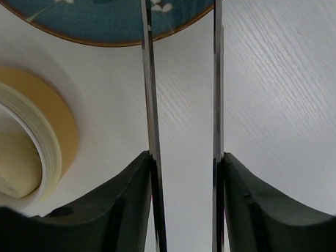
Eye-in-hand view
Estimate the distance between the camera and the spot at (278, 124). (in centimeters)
23.6 centimetres

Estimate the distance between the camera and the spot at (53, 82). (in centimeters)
24.7 centimetres

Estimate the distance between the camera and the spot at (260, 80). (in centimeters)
22.2 centimetres

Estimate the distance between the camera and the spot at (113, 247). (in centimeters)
7.5 centimetres

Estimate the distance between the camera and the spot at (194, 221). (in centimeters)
28.9 centimetres

